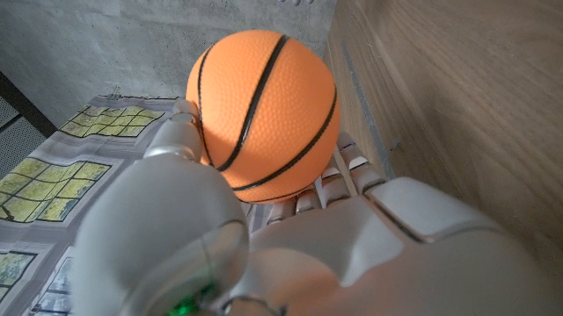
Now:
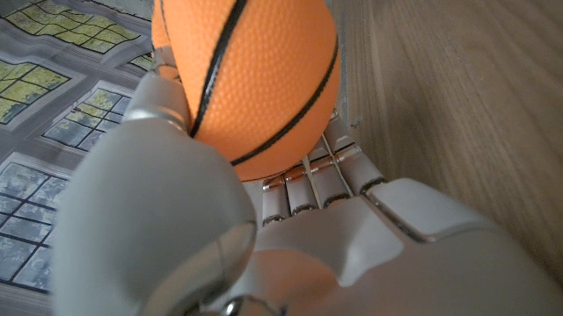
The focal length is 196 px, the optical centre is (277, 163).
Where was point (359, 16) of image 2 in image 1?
[362, 42]
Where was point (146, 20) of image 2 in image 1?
[168, 99]
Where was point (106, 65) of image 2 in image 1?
[139, 146]
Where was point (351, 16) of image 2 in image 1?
[353, 44]
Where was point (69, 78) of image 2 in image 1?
[110, 166]
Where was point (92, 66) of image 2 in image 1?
[128, 150]
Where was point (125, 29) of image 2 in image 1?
[152, 111]
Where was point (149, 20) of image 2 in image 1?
[170, 98]
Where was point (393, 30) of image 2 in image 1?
[409, 46]
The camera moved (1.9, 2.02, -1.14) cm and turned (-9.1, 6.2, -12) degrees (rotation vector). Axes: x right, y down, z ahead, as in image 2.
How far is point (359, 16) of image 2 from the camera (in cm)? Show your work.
In image 1: (362, 42)
Lens distortion: small, but non-square pixels can throw off triangulation
Depth ≈ 40.6 cm
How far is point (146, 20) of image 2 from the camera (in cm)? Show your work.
In image 1: (168, 99)
Lens distortion: small, but non-square pixels can throw off triangulation
Depth ≈ 72.5 cm
